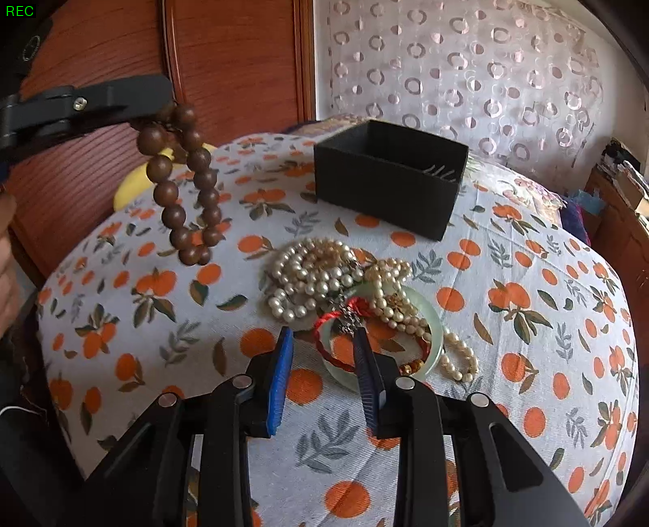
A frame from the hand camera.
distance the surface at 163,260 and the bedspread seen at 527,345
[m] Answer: Around 0.301 m
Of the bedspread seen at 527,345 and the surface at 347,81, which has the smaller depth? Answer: The bedspread seen at 527,345
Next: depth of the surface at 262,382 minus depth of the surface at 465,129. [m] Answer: Around -1.412 m
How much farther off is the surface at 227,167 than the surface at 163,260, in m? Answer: Around 0.121 m
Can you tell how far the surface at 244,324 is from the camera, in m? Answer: Around 0.150 m
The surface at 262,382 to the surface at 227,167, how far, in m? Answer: Around 0.322 m
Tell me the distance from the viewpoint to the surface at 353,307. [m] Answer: Around 0.148 m
